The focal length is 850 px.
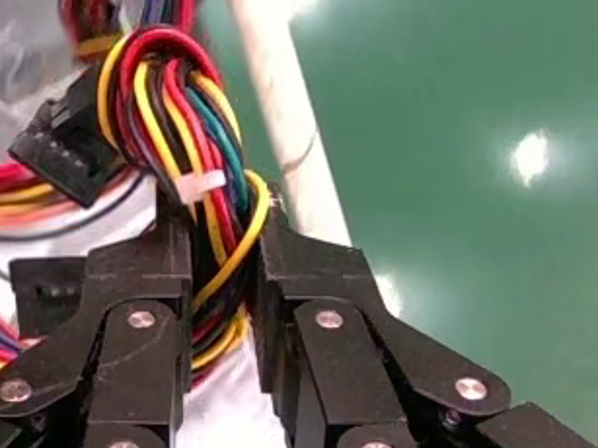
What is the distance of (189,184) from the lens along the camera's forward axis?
0.483 feet

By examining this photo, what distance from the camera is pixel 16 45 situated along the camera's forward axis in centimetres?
37.8

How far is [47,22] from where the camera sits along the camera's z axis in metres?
0.385

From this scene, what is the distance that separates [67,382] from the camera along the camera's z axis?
105 mm
